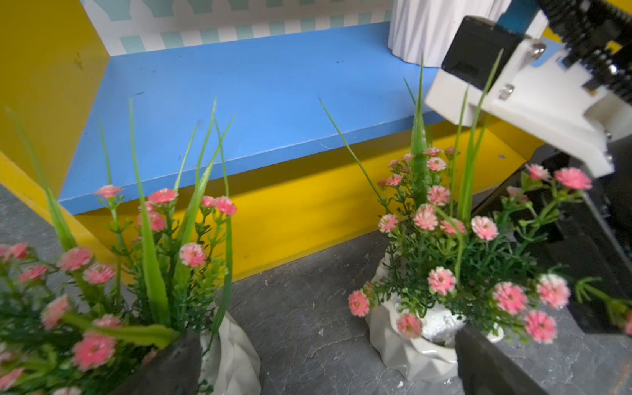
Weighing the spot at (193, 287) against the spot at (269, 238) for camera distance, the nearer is the spot at (193, 287).
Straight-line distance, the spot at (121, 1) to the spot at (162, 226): 0.459 meters.
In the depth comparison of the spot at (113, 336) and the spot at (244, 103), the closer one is the spot at (113, 336).
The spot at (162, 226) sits 0.113 meters from the camera.
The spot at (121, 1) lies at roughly 0.397 meters from the camera.
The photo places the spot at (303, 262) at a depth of 0.278 meters.
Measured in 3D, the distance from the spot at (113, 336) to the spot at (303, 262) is 0.198 meters.
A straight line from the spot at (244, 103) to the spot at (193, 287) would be 0.146 meters long.
